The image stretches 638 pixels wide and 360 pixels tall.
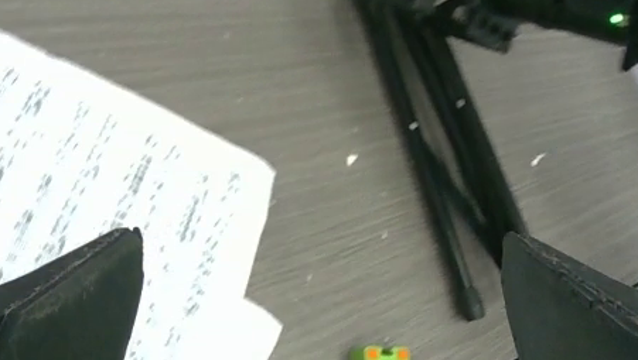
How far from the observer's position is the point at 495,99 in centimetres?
59.5

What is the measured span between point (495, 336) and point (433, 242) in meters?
0.090

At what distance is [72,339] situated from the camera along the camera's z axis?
110 mm

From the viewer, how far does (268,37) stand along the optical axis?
466mm

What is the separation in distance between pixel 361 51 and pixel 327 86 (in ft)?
0.193

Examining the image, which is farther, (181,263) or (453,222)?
(453,222)

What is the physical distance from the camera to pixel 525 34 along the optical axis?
669 millimetres

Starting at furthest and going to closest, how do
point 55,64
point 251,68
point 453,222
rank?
1. point 453,222
2. point 251,68
3. point 55,64

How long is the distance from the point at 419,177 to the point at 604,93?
1.167 ft

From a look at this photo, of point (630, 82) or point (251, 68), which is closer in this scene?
point (251, 68)

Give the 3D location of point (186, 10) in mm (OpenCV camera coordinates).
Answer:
(-94, -121, 434)

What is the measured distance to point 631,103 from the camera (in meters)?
0.747

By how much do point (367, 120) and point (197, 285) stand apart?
203 mm

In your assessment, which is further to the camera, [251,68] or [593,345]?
[251,68]

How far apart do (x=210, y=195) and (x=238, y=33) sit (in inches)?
5.35

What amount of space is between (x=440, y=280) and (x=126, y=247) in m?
0.366

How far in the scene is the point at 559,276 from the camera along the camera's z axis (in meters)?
0.111

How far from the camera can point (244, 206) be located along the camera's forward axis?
1.298ft

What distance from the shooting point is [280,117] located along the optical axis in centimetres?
44.5

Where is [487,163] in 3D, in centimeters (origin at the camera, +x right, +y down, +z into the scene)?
(13.1, -1.3, 47.2)

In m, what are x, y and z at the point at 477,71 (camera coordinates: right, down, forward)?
(0.156, -0.107, 0.595)

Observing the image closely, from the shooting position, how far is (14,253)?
31.7 centimetres

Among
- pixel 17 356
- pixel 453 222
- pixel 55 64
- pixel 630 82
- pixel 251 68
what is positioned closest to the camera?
pixel 17 356
